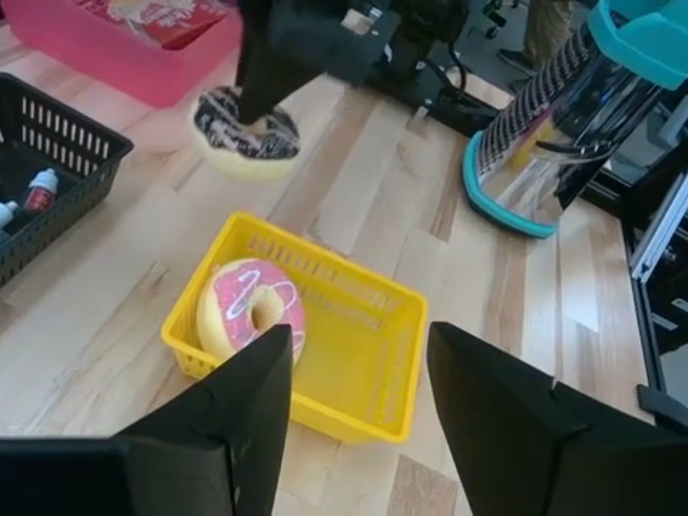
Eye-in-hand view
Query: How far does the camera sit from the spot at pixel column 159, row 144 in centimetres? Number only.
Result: 41.6
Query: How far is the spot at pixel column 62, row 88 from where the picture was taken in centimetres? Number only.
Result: 41.2
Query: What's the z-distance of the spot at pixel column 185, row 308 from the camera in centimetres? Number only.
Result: 26.9
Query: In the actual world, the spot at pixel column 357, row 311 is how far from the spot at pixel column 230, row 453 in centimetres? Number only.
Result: 30.5
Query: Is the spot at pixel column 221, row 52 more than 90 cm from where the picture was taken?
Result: No.
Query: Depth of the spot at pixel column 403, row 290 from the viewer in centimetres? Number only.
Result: 33.6
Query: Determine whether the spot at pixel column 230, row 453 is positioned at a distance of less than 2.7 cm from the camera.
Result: No.
